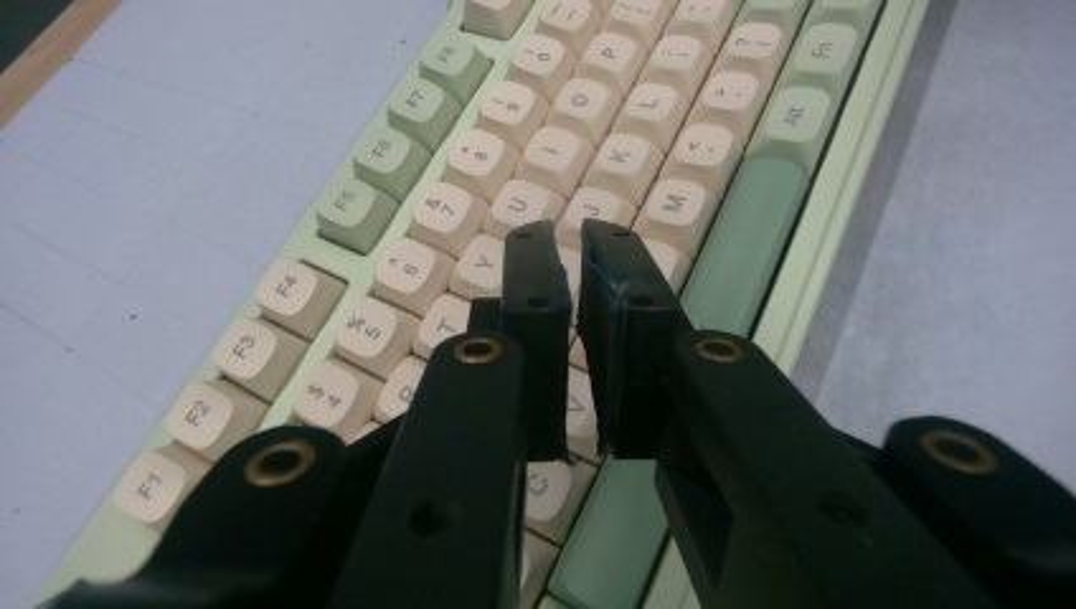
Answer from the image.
What distance separates the letter keys from the camera in m? A rough figure will do. Just the number.
0.15

Checking: how far is the long green space bar from my camera right now in m? A rough figure will do. Just the number.
0.13

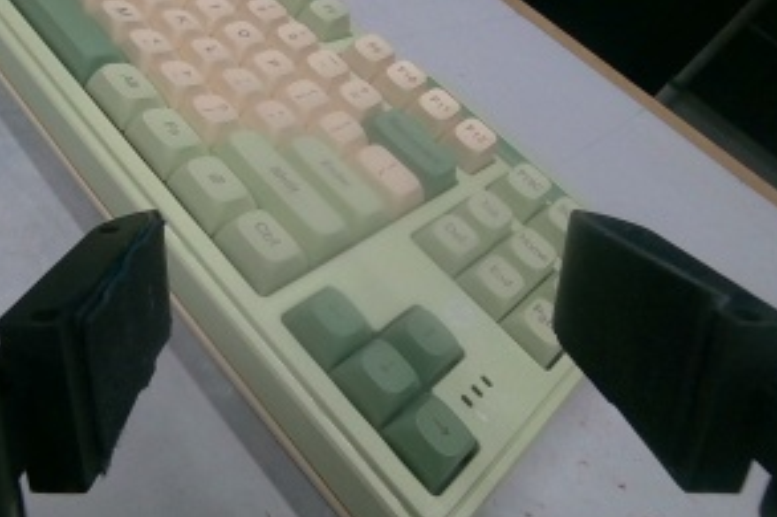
What distance separates the arrow keys from the camera in m? A rough figure will do. Just the number.
0.14

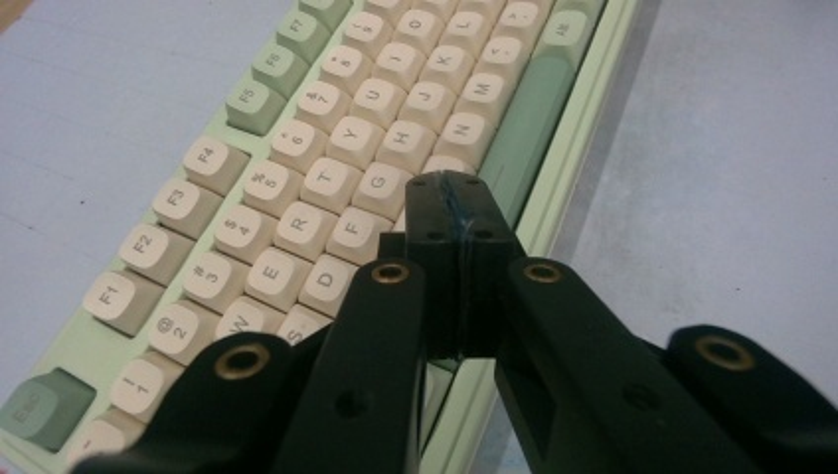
What distance separates the letter keys from the camera in m? A rough figure will do. Just the number.
0.15

